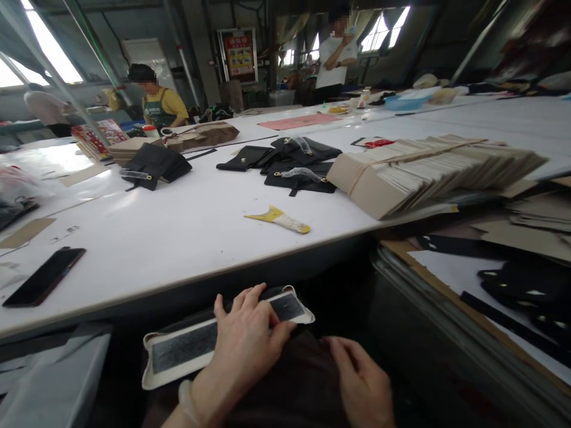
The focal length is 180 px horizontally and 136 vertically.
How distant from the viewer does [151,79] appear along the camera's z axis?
1.238m

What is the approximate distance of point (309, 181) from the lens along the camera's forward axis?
2.116 feet

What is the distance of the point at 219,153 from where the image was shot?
85.6 cm

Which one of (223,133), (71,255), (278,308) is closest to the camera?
(278,308)

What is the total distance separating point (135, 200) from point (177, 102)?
161.5 cm

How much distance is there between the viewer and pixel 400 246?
57.7 centimetres

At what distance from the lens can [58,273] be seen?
323 millimetres

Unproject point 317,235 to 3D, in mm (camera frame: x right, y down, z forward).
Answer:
(67, 65, 469)

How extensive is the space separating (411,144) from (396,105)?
1.203 metres

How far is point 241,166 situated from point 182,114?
56.18 inches

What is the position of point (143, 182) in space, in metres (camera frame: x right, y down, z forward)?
(-0.531, -0.158, 0.583)

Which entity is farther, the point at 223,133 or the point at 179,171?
the point at 223,133

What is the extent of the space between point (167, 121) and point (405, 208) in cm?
198.0

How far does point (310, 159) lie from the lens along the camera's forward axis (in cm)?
75.7

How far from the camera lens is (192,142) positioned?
93.5 centimetres

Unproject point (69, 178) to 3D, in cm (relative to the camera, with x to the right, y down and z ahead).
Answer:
(-99.2, -21.3, 63.8)

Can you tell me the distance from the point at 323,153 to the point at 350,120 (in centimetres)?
77.9

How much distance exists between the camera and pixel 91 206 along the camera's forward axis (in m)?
0.507

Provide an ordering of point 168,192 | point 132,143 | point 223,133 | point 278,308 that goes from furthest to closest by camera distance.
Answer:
point 223,133 > point 132,143 > point 168,192 > point 278,308

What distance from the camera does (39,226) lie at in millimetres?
417

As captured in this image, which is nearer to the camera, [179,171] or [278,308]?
[278,308]

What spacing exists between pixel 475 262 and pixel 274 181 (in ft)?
1.879
